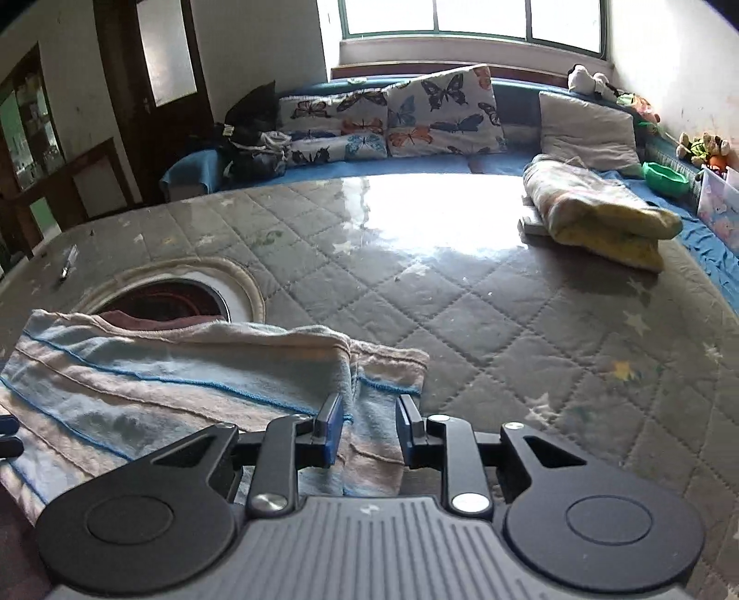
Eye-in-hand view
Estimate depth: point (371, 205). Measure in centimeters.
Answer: Close to 38.9 centimeters.
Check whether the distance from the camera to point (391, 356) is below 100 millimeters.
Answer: Nope
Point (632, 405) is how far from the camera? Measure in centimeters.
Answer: It's about 16.9 centimeters away.
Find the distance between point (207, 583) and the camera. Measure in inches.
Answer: It's about 1.3 inches away.
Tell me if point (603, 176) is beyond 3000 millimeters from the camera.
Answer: Nope
